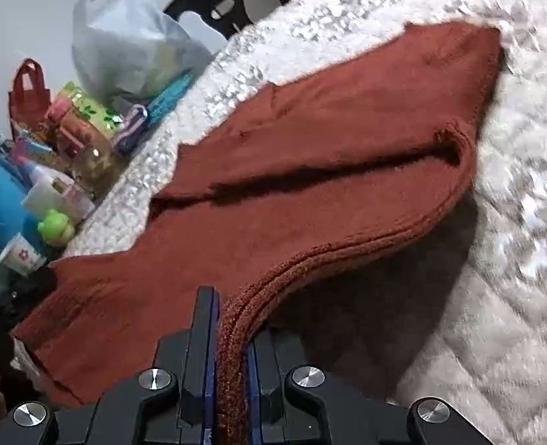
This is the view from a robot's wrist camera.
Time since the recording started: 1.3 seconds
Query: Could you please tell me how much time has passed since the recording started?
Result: 1.3 seconds
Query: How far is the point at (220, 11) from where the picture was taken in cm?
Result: 101.3 cm.
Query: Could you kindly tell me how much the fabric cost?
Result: I'm sorry, but I can't tell its price from the photo.
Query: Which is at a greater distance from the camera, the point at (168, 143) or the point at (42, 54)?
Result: The point at (42, 54).
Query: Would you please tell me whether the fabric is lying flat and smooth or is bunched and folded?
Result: It is bunched and folded, with part of it lifted up.
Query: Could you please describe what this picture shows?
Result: A black gripper is holding a piece of rust-brown fabric over a pale, patterned quilted surface, with a plastic bag and assorted colourful items in the background.
